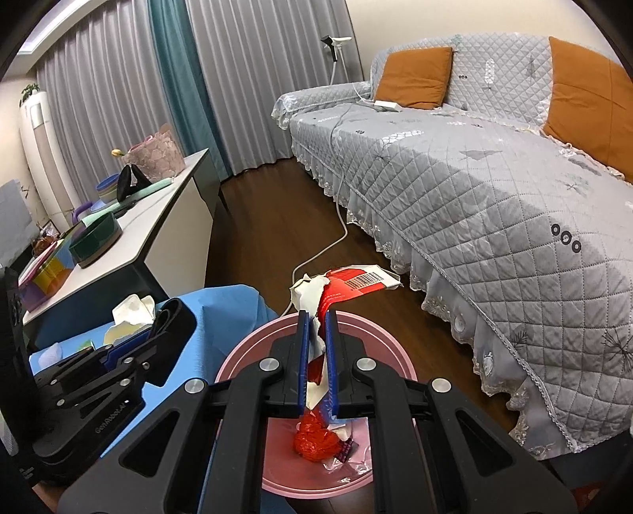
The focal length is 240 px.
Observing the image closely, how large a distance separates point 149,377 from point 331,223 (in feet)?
3.18

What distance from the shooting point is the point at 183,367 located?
0.26 meters

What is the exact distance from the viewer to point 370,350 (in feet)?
1.03

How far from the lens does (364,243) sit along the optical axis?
89.1 centimetres

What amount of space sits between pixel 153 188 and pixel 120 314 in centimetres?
49.3

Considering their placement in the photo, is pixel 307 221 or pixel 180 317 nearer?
pixel 180 317

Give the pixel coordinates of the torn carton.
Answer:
(348, 287)

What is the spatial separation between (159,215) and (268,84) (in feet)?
5.95

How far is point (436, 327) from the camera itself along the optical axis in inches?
22.03

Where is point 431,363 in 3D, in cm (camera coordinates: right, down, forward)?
(27.1, 24.5, 48.9)

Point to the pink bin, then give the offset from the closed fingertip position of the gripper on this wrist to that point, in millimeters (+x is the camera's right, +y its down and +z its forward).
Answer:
[241,348], offset (-104, 87, 181)

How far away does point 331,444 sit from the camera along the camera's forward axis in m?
0.34

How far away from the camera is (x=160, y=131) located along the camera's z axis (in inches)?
27.12

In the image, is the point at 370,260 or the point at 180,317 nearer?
the point at 180,317

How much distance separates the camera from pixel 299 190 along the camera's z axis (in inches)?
55.90

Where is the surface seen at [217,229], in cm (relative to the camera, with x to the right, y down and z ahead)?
(-54.5, -16.5, 125.3)

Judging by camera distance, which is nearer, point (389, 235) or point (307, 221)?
point (389, 235)

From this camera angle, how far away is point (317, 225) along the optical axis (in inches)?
41.77

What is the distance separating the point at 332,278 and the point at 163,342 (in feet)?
0.44
